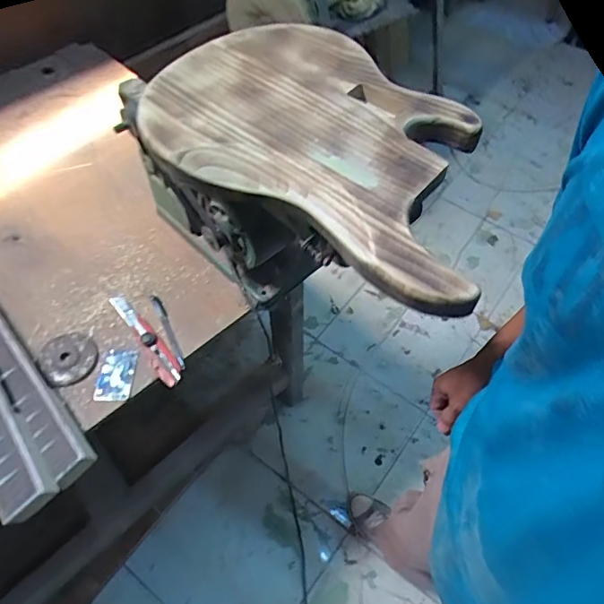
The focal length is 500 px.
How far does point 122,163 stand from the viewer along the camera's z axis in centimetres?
94.3

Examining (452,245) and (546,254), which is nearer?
(546,254)

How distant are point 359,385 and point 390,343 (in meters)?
0.168

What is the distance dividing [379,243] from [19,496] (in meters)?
0.511

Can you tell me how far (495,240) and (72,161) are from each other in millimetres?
1356

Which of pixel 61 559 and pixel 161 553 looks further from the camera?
pixel 161 553

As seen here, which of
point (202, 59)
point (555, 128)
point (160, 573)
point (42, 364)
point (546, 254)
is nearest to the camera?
point (546, 254)

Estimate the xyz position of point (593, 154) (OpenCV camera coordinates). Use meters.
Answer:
(0.156, -0.079, 0.269)

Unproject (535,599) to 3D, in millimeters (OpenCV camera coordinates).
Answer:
(142, 181, 305)

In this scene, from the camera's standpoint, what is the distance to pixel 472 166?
1.881 metres

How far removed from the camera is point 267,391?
1.299 metres

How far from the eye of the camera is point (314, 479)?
1.328 meters

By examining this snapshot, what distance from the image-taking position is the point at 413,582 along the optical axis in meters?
1.207

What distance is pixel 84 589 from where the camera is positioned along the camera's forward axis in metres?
1.119

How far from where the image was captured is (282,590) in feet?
3.919

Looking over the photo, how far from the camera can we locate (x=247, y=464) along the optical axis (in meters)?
1.323

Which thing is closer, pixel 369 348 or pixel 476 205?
pixel 369 348

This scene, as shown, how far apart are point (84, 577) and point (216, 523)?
30.7 cm

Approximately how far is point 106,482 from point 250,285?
649 mm

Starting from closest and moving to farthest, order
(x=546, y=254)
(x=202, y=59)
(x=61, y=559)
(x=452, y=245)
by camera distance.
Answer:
(x=546, y=254) < (x=202, y=59) < (x=61, y=559) < (x=452, y=245)

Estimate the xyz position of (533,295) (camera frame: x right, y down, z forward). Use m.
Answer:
(0.140, -0.004, 0.304)

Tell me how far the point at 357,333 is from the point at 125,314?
35.57 inches

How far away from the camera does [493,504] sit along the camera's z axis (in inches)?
14.38
